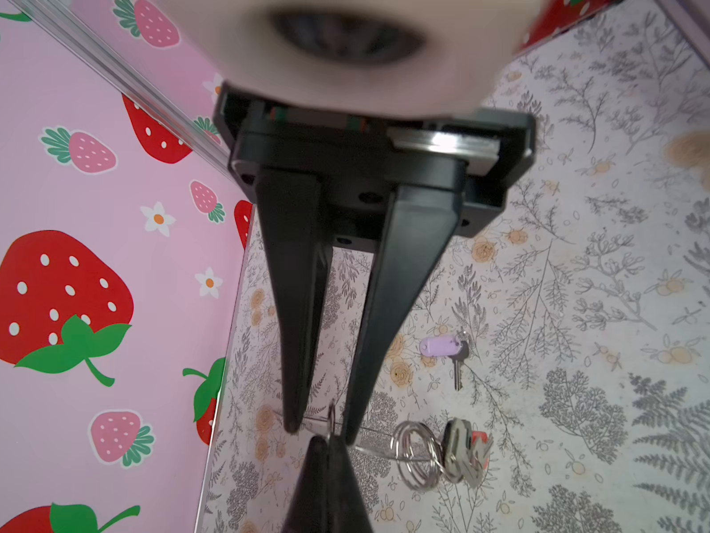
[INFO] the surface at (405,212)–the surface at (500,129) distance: 37 millimetres.
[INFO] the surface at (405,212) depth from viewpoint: 89 millimetres.
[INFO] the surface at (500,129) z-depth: 95 millimetres.
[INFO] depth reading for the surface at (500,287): 365 millimetres.
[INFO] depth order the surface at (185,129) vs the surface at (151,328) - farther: The surface at (185,129).
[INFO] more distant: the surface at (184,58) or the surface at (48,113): The surface at (184,58).
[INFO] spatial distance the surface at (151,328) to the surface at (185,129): 393 millimetres.
